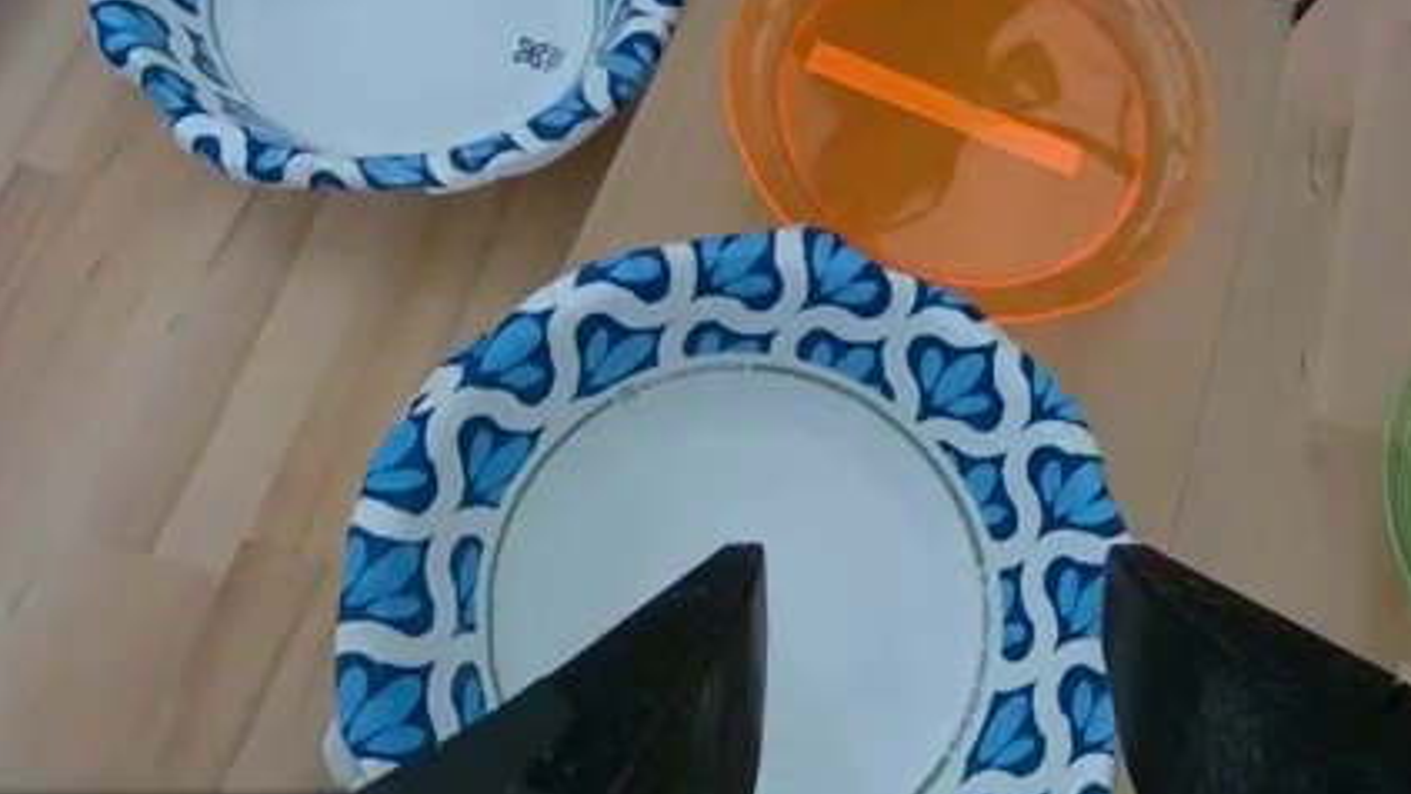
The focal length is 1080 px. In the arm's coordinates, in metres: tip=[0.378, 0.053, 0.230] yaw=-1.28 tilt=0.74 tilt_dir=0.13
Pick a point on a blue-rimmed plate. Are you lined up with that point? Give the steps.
Blue-rimmed plate: pixel (862, 525)
Spot straight below the gripper: (797, 749)
Error right in the image ~ 0.016 m
Error up in the image ~ 0.057 m
Image right, in the arm's axes = (cos(yaw), sin(yaw)) = (cos(-1.28), sin(-1.28)) = (0.287, -0.958)
Image up, in the arm's axes = (-sin(yaw), cos(yaw)) = (0.958, 0.287)
Move = error right * image right + error up * image up = 0.016 * (0.287, -0.958) + 0.057 * (0.958, 0.287) = (0.059, 0.001) m
New position = tip + move = (0.378, 0.053) + (0.059, 0.001) = (0.437, 0.054) m
Distance to move = sqrt(0.059**2 + 0.001**2) = 0.059 m
Lined up (within 0.02 m)? 0.059 >= 0.02, so no
